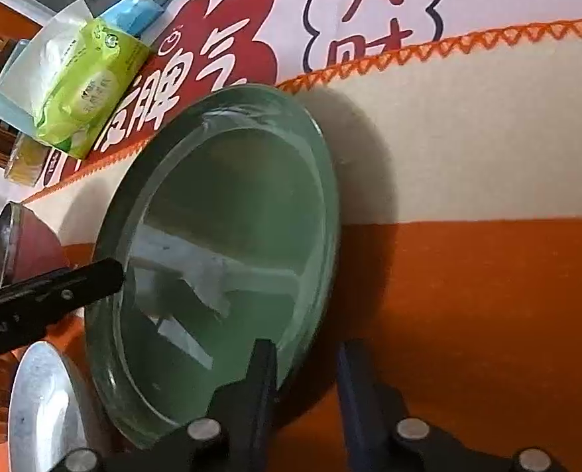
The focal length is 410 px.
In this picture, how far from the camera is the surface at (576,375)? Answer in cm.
8.5 cm
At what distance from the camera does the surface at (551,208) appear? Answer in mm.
104 mm
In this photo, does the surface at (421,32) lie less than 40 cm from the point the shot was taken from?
yes
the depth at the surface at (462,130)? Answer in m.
0.131 m
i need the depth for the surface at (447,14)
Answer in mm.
150 mm
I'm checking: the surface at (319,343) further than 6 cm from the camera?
yes
